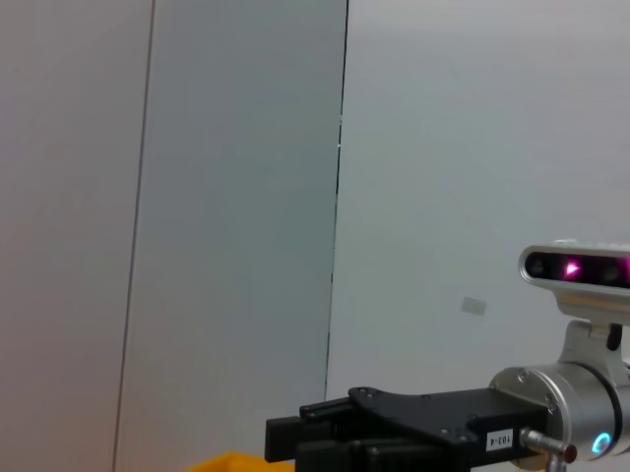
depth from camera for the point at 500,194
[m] about 0.838 metres
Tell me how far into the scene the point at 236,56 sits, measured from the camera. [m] about 0.653 metres
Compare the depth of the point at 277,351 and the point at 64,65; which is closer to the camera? the point at 64,65
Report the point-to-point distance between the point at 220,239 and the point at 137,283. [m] about 0.129 metres
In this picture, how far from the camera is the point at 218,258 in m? about 0.628 metres
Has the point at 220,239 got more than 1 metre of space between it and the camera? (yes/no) no
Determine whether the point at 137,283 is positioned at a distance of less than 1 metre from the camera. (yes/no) yes
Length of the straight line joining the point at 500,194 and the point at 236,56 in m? about 0.414 metres
